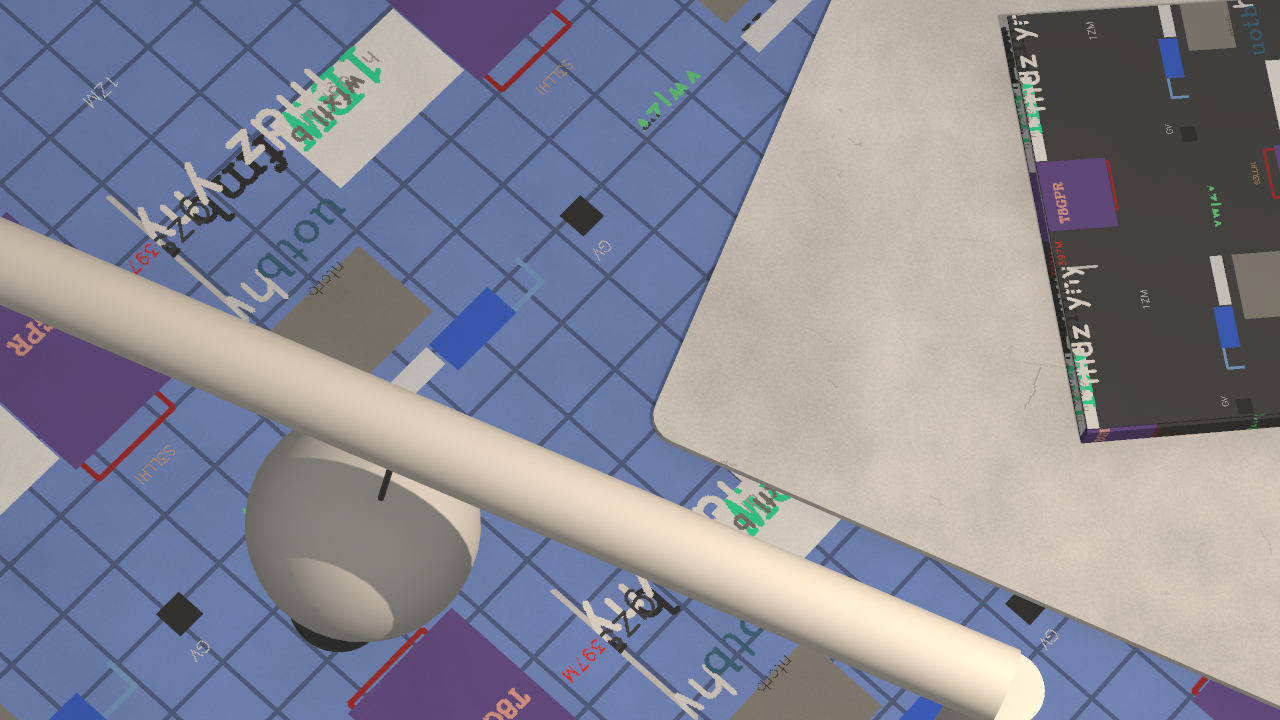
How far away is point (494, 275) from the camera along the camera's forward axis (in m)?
1.496

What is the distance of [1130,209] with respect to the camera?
152.6 cm

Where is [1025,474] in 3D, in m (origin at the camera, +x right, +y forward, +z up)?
(0.115, 1.496, -0.034)

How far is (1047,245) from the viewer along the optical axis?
5.006 feet

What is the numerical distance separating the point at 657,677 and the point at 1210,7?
0.931ft

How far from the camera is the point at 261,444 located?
146.4 centimetres

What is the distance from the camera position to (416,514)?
1189 mm

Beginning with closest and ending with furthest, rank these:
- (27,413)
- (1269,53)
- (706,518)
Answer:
(706,518), (27,413), (1269,53)

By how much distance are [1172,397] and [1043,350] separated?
4.2 centimetres

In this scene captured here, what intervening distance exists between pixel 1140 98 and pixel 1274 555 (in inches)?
5.88

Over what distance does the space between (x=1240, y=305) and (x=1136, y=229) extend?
3.9cm

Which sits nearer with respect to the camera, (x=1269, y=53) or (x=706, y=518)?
(x=706, y=518)

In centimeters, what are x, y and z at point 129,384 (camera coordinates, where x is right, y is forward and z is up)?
(-14.9, 146.4, -0.7)

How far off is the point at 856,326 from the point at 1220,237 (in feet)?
0.384

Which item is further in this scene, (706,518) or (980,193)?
(980,193)

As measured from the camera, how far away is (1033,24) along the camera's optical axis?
1.545 m

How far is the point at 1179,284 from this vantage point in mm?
1519

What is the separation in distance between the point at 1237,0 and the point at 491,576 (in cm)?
30.5

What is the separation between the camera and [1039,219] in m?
1.529

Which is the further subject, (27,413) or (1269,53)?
(1269,53)

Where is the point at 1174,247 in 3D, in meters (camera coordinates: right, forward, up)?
(0.162, 1.523, 0.034)

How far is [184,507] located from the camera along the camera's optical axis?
4.765 feet

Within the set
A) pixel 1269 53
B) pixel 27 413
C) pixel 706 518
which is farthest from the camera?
pixel 1269 53
